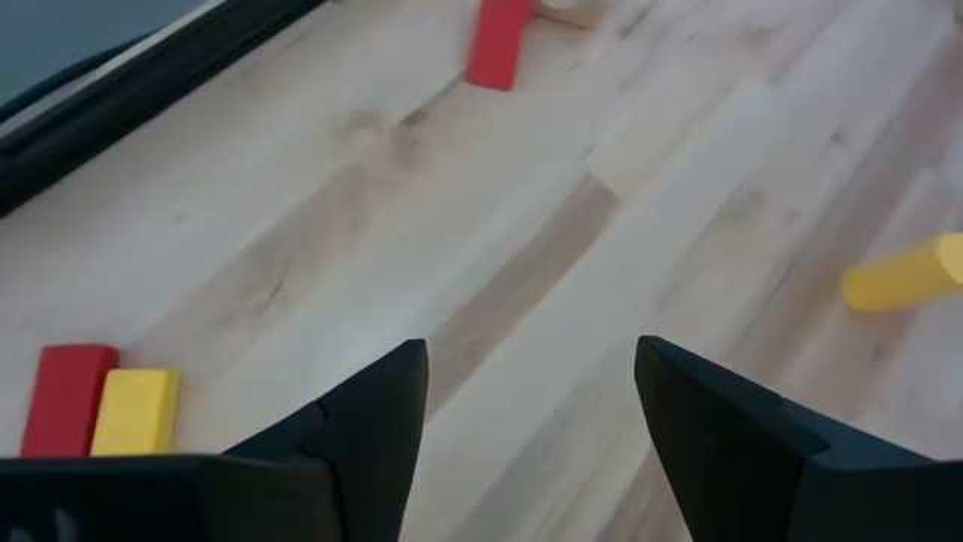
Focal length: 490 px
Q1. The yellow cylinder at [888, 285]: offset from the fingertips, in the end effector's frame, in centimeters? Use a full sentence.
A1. Measured from the fingertips in the gripper's frame, the yellow cylinder at [888, 285] lies 21.0 centimeters to the right, 4.0 centimeters down and 15.1 centimeters forward.

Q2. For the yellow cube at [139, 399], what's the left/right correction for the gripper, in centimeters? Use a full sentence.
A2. To be in line with the yellow cube at [139, 399], the fingertips should slide 16.4 centimeters to the left.

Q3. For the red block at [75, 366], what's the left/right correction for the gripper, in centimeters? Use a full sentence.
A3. To be in line with the red block at [75, 366], the fingertips should slide 19.5 centimeters to the left.

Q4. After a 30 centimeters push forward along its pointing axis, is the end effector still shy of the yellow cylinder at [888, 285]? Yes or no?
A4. No.

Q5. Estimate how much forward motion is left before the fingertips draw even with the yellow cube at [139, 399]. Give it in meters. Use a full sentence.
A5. The fingertips would come level with the yellow cube at [139, 399] after a forward move of 0.085 meters.

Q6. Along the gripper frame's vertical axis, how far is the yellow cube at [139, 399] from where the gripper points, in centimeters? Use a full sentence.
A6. The up/down offset of the yellow cube at [139, 399] from the tool axis, in the gripper frame, is 6.9 centimeters down.

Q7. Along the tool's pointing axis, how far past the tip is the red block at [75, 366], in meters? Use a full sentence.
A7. The fingertips would come level with the red block at [75, 366] after a forward move of 0.093 meters.

